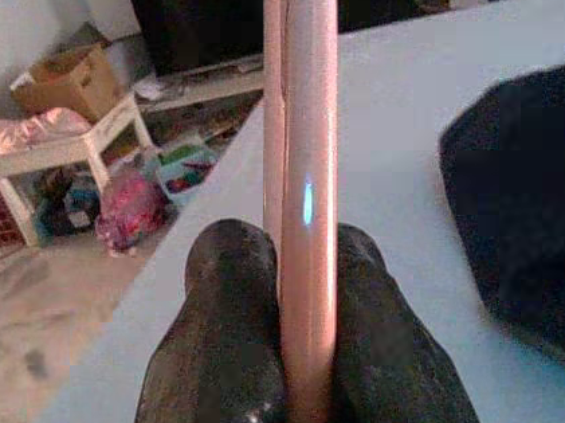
The distance between the lens and the point at (426,242) is 29.6 cm.
The distance between the lens and the point at (279,349) is 6.4 cm.
The distance between the lens and the point at (285,367) is 6.3 cm.
